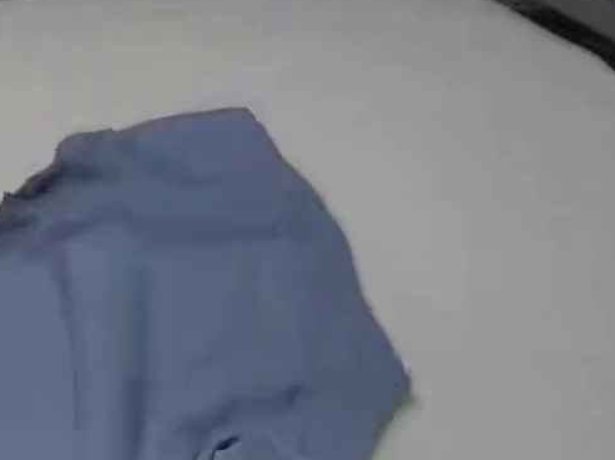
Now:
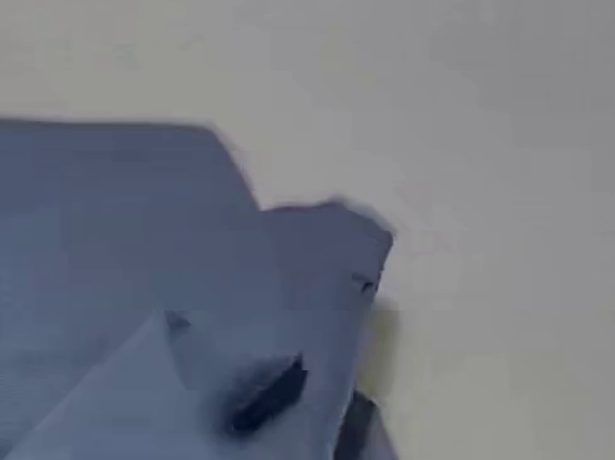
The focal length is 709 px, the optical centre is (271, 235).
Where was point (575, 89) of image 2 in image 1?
out of view
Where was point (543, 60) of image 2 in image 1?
out of view
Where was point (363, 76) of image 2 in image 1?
out of view
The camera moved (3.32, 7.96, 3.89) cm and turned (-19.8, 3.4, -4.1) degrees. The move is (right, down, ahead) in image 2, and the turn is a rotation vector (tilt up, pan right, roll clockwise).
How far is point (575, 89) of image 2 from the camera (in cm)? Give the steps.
Match in image 1: out of view, so can't triangulate
Depth ≈ 25.6 cm
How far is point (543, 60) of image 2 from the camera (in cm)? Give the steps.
Match in image 1: out of view, so can't triangulate
Depth ≈ 26.5 cm
